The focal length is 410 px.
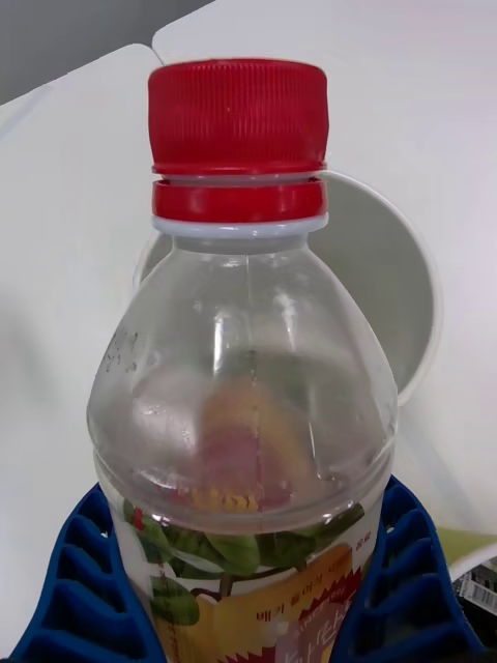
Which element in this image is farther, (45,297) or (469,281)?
(45,297)

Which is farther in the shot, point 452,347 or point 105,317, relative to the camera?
point 105,317

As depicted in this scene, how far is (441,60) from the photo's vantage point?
606 mm

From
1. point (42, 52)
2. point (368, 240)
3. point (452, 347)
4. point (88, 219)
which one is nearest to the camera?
point (368, 240)

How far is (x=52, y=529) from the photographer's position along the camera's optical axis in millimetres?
449

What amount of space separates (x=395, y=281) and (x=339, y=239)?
0.063 metres

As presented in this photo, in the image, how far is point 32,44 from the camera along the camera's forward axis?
708 mm

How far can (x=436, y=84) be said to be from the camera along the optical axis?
59.3 centimetres

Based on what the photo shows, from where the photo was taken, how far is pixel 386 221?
0.291 m

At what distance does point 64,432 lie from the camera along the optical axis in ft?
1.587

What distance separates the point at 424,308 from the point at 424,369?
0.052 m

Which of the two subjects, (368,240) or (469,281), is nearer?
(368,240)

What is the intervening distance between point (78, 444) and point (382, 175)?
0.525m

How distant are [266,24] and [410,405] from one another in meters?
0.641

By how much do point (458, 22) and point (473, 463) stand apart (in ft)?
2.161

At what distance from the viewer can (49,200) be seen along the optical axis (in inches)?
23.25

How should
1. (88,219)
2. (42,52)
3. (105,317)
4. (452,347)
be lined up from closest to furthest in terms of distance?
(452,347)
(105,317)
(88,219)
(42,52)

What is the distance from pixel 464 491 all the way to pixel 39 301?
1.840 ft

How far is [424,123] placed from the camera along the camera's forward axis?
0.574 metres

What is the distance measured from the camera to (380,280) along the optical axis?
34.0cm

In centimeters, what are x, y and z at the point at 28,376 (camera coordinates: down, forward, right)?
(5.3, 50.8, -27.1)

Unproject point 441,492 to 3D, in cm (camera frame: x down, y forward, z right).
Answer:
(16.9, 43.2, 21.2)

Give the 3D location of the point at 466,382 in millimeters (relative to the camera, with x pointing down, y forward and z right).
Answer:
(55, 464, 255)
